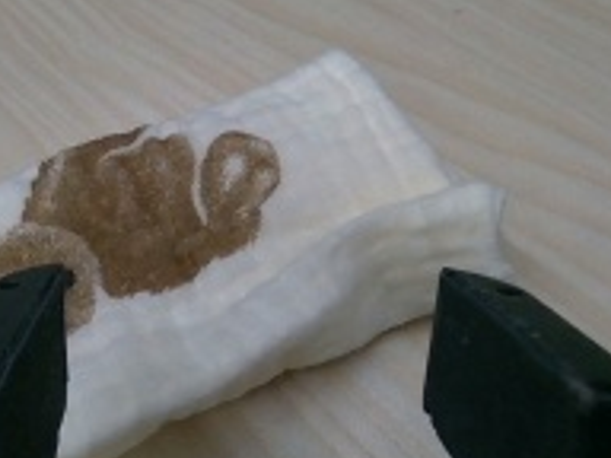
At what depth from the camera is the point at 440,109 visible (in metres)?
0.20

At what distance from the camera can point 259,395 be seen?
0.14m

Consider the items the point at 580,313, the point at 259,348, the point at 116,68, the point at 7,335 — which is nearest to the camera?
the point at 7,335

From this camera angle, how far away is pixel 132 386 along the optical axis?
0.421 ft

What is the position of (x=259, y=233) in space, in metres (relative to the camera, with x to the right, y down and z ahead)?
(-0.010, 0.001, 0.150)

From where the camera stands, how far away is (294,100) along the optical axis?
17.2 cm

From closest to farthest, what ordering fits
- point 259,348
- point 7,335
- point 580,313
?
point 7,335 < point 259,348 < point 580,313

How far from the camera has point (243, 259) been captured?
0.15 meters

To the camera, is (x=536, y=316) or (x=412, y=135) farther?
(x=412, y=135)

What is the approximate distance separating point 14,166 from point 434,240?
4.24 inches

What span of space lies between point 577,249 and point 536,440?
0.337ft

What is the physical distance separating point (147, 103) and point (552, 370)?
143mm

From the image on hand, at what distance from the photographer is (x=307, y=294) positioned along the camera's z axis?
14.1 centimetres

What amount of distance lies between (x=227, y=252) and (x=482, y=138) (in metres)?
0.08

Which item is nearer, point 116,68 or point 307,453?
point 307,453

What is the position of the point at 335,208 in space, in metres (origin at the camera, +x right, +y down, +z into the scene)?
(0.006, -0.004, 0.157)

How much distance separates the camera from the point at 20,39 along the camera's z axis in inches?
8.00

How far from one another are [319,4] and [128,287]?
0.12 meters

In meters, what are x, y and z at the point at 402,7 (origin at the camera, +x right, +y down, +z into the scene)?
(0.028, -0.066, 0.220)

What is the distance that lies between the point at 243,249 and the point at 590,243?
3.20 inches

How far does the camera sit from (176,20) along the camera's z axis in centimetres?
21.2

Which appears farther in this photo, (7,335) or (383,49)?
(383,49)

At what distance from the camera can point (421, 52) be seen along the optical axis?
20.8 centimetres
